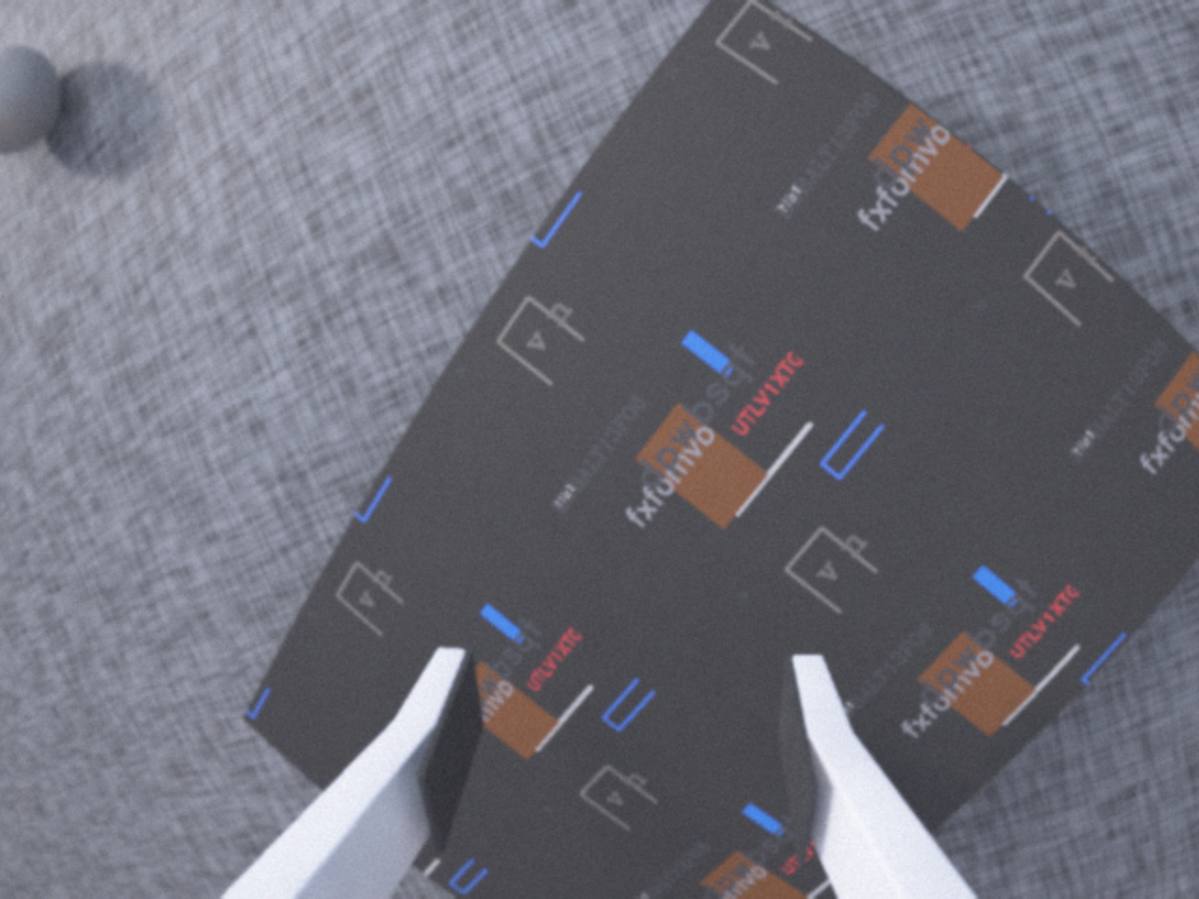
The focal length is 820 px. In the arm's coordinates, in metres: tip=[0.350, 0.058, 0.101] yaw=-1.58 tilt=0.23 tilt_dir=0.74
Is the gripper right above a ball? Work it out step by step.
Ball: pixel (10, 100)
Where the gripper would land: (657, 637)
Gap right in the picture ≈ -0.237 m
Gap up in the picture ≈ 0.156 m
Picture right, in the arm's axes = (cos(yaw), sin(yaw)) = (cos(-1.58), sin(-1.58)) = (-0.009, -1.000)
Picture up, in the arm's axes = (-sin(yaw), cos(yaw)) = (1.000, -0.009)
Move = gap right × picture right + gap up × picture up = -0.237 × (-0.009, -1.000) + 0.156 × (1.000, -0.009) = (0.158, 0.236) m
Goal = tip + move = (0.350, 0.058) + (0.158, 0.236) = (0.508, 0.294) m
Length of the move = √(0.158² + 0.236²) = 0.284 m
Lined up (within 0.02 m)? 0.284 ≥ 0.02, so no
